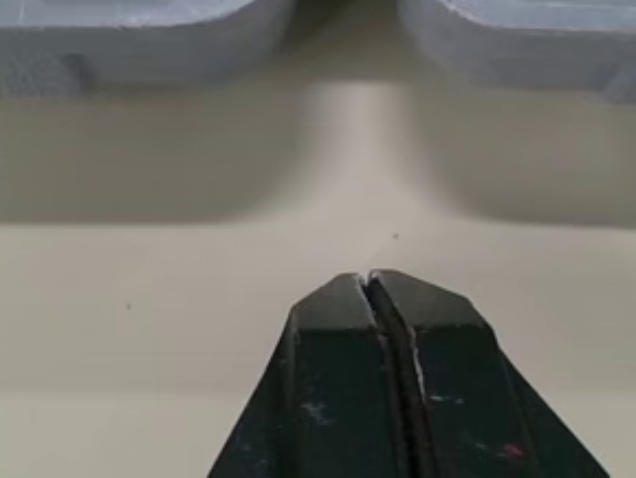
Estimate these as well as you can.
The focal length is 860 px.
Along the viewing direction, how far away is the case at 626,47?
Around 0.095 m
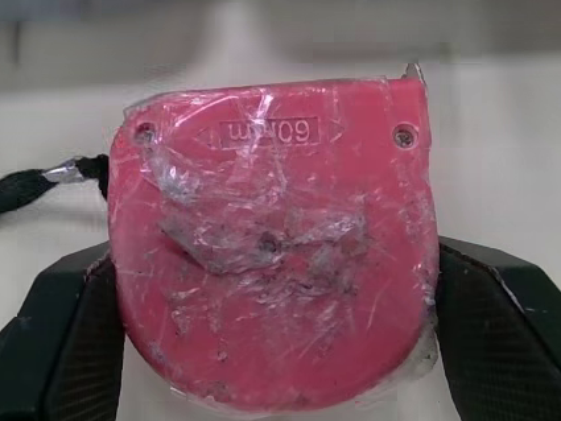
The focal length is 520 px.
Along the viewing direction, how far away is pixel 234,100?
Around 0.090 m
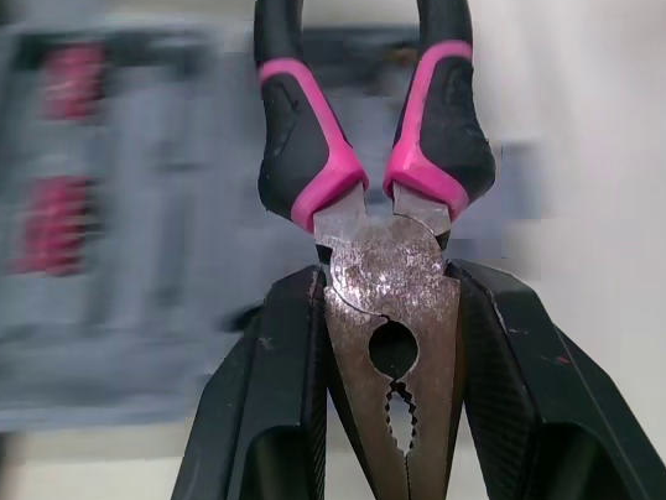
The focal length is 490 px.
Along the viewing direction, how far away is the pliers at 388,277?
Around 0.085 m
